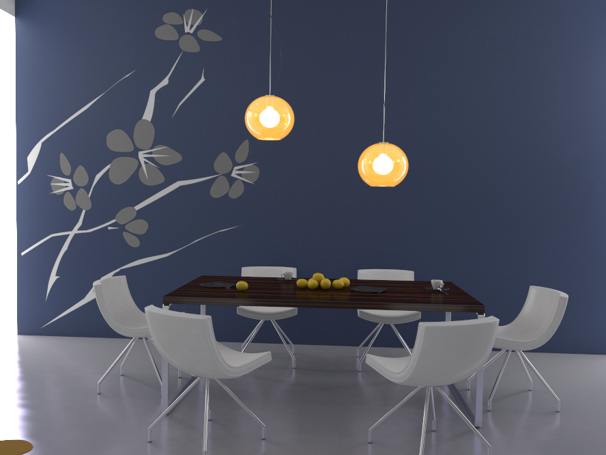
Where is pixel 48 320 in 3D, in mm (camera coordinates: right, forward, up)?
(-2597, 6103, -942)

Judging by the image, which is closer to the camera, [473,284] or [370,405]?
[370,405]

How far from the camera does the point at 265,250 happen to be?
5.95 metres

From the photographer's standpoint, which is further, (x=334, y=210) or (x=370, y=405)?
(x=334, y=210)

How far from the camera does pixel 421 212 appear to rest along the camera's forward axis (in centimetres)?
585

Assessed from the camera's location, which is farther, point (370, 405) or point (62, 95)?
point (62, 95)

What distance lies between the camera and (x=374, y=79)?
19.1 feet

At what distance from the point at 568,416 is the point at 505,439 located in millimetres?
708

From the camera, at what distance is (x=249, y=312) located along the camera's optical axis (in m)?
5.04

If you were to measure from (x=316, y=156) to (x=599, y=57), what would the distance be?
109 inches

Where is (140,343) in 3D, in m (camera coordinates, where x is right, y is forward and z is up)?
(-1.58, 5.86, -1.13)

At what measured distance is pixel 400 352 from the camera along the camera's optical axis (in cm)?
575

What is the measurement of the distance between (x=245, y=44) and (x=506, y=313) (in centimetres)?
361

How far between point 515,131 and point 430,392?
317cm

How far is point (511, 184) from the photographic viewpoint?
19.0ft

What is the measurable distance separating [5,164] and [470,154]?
4786 millimetres

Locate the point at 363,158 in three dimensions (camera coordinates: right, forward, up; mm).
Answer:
(423, 4257, 486)

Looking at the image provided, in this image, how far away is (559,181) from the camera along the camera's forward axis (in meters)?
5.76

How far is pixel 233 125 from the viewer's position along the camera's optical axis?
5.91 metres

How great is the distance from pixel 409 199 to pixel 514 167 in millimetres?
1025

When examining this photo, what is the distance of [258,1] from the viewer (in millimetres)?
5847
